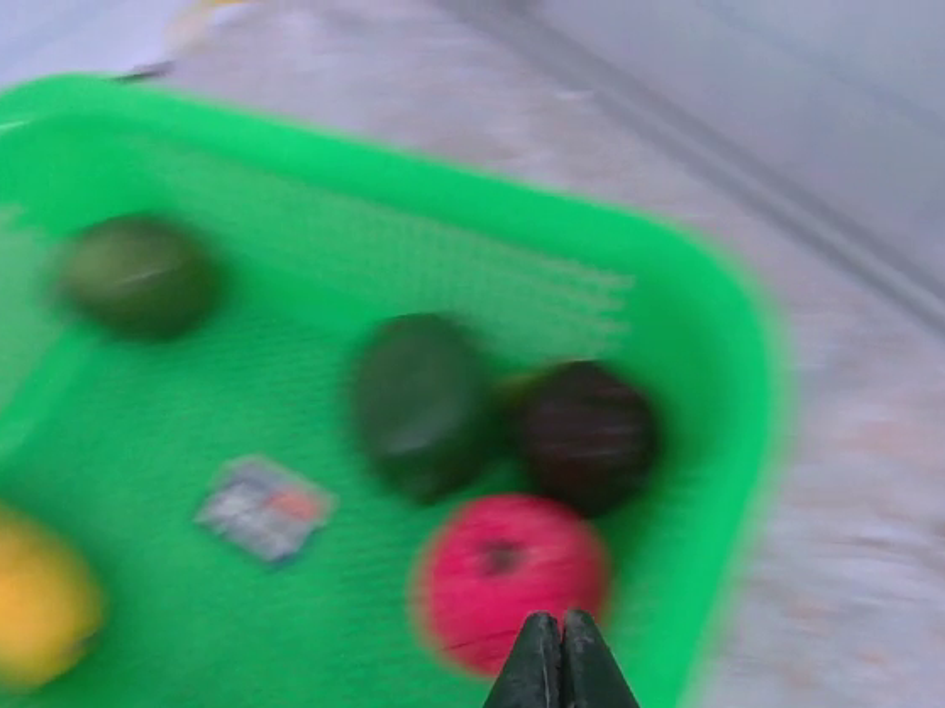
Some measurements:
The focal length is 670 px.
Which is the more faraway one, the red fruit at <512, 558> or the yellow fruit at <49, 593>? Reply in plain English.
Of the pair the red fruit at <512, 558> and the yellow fruit at <49, 593>, the one farther out is the yellow fruit.
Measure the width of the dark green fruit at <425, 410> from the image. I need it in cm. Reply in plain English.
Edge to edge, the dark green fruit at <425, 410> spans 5 cm.
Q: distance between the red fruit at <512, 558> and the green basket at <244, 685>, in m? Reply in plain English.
Measured in 3D, the distance from the red fruit at <512, 558> to the green basket at <244, 685> is 0.14 m.
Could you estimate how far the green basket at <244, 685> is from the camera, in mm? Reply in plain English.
In this image, the depth of the green basket at <244, 685> is roughly 266 mm.
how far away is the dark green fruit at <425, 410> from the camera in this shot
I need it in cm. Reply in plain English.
Looking through the camera, the dark green fruit at <425, 410> is about 24 cm away.
